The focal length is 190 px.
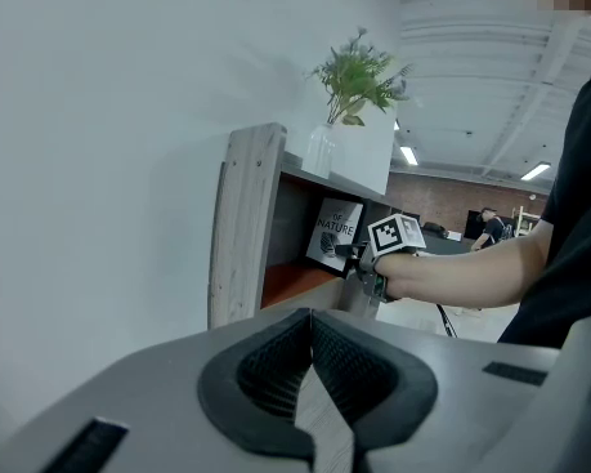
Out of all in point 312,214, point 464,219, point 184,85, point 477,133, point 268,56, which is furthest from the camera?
point 464,219

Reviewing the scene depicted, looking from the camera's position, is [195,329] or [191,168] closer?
[191,168]

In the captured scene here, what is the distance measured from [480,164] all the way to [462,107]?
2241mm

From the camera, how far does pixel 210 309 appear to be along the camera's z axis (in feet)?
1.17

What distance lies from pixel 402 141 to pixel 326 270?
4.29m

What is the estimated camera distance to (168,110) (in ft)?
0.72

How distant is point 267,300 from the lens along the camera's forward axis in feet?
1.07

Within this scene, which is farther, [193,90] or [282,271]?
[282,271]

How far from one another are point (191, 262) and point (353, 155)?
0.60 meters

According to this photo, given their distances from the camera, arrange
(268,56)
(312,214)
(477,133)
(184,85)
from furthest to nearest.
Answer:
(477,133) → (312,214) → (268,56) → (184,85)

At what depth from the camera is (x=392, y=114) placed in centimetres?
87.2

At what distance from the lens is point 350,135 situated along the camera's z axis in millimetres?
590

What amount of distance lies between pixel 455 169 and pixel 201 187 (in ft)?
17.08

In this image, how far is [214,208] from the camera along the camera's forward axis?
318mm

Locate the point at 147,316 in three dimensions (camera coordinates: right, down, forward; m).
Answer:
(-0.242, 0.135, 0.274)

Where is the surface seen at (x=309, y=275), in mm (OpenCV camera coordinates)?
(33, 93, 464)

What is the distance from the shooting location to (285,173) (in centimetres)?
25.0

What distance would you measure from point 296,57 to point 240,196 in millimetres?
364

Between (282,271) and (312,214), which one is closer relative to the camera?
(282,271)

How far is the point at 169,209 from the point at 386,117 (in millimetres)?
1026

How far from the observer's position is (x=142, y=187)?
0.754ft

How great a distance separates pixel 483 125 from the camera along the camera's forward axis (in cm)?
187.3

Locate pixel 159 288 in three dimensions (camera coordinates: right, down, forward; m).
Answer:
(-0.219, 0.086, 0.281)
